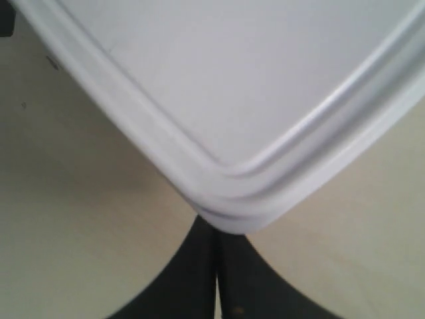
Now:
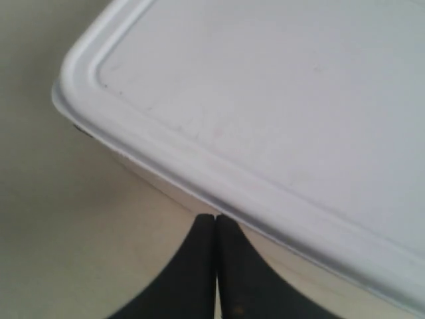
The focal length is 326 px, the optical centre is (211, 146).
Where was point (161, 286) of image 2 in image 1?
on the gripper
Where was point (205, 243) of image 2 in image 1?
on the gripper
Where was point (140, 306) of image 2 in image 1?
on the gripper
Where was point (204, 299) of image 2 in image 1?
on the gripper
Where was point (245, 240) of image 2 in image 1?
on the gripper
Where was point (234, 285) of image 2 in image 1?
on the gripper
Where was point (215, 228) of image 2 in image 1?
on the gripper
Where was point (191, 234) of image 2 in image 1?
on the gripper
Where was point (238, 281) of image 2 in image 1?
on the gripper
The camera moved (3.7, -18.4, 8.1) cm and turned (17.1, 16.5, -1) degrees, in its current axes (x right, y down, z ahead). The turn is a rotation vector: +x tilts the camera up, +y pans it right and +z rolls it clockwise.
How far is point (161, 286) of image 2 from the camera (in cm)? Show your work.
Match in image 1: it moves with the camera, so can't triangulate
Depth ≈ 7.3 cm
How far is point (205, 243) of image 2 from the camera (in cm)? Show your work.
Match in image 1: it moves with the camera, so can't triangulate
Depth ≈ 9.3 cm
